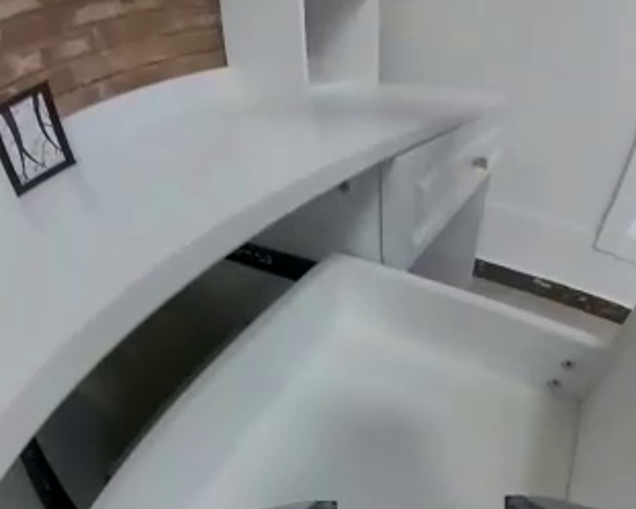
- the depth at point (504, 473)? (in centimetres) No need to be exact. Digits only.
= 16
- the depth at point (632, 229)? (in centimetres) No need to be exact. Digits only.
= 69
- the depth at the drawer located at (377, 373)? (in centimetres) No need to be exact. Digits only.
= 26
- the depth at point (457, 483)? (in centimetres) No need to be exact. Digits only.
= 17
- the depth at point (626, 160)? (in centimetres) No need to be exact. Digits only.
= 64
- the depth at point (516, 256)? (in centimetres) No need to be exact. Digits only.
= 98
